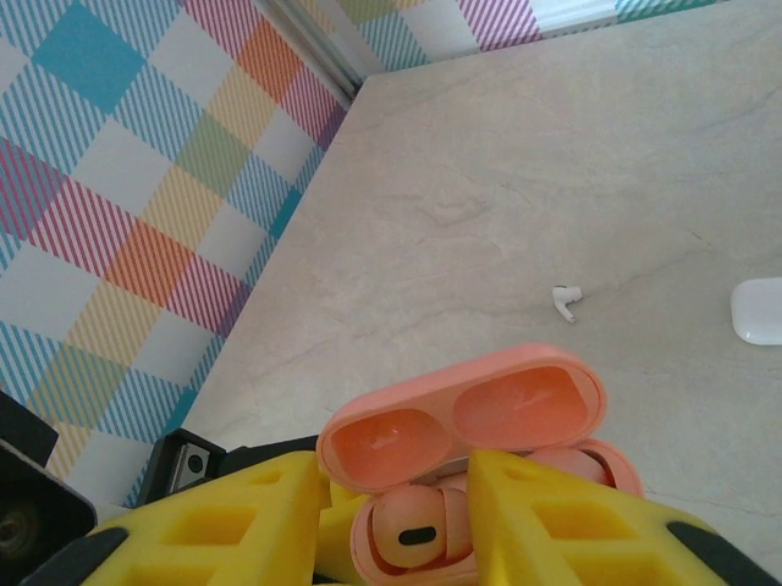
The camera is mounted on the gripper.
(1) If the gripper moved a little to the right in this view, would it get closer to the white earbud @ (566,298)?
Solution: yes
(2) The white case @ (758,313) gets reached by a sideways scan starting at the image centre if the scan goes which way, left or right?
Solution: right
